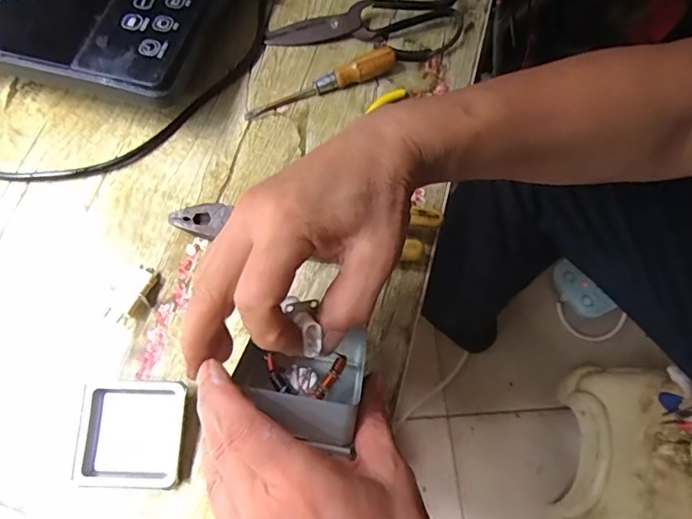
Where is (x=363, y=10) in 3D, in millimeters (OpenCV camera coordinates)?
(18, -255, 519)

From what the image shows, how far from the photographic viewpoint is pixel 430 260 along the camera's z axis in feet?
1.385

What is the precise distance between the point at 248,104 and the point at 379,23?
0.171m

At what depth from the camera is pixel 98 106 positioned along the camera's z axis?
1.555 ft

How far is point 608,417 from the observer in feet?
2.307

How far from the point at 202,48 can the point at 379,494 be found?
39.0cm

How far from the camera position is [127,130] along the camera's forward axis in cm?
46.5

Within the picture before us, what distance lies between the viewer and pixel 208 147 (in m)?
0.458

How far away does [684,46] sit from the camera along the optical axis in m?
0.321

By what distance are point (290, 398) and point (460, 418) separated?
0.633 meters

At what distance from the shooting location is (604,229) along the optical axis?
0.446 m

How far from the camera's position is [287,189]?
0.248m

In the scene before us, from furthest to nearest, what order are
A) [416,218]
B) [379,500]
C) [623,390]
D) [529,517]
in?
[529,517], [623,390], [416,218], [379,500]

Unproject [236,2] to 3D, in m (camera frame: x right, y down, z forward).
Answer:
(-0.105, -0.245, 0.483)

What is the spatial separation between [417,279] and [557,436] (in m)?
0.568

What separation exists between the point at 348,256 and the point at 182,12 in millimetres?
310

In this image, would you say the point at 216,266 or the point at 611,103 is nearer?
the point at 216,266

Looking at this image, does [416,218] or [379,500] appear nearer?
[379,500]

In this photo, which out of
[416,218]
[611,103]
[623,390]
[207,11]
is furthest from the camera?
[623,390]

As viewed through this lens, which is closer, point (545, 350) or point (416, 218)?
point (416, 218)

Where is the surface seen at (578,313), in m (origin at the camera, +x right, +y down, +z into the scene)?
(0.412, 0.095, 0.900)

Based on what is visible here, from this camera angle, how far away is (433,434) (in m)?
0.820

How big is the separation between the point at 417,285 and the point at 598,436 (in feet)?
1.557
